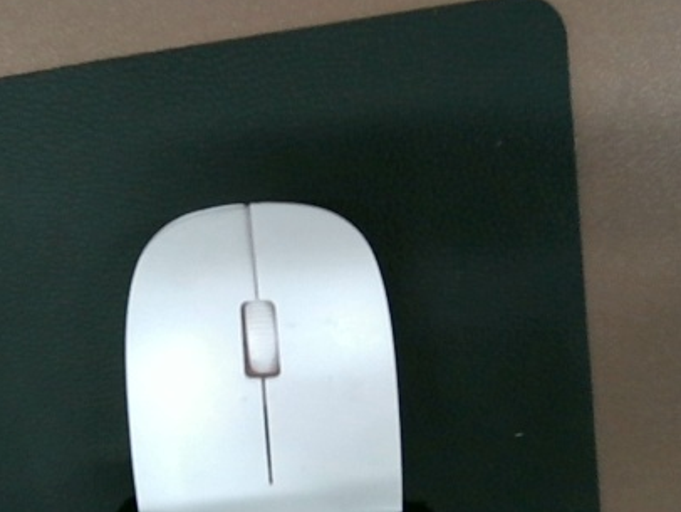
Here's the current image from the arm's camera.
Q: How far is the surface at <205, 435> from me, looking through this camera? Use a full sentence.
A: Looking through the camera, the surface at <205, 435> is about 13.5 centimetres away.
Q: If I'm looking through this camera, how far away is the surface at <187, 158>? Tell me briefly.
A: The surface at <187, 158> sits 15.6 centimetres from the camera.
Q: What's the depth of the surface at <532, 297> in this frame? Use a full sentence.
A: Along the camera's viewing axis, the surface at <532, 297> is 16.6 centimetres out.
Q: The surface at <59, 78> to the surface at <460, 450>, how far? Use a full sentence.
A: The vector from the surface at <59, 78> to the surface at <460, 450> has a length of 13.6 centimetres.
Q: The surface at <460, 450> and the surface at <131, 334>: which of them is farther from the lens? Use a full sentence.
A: Measured from the camera, the farther of the surface at <460, 450> and the surface at <131, 334> is the surface at <460, 450>.
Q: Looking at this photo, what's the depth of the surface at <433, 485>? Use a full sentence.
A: The estimated depth of the surface at <433, 485> from the camera is 17.0 centimetres.
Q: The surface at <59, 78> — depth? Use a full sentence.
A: The surface at <59, 78> appears at a camera distance of 15.2 centimetres.
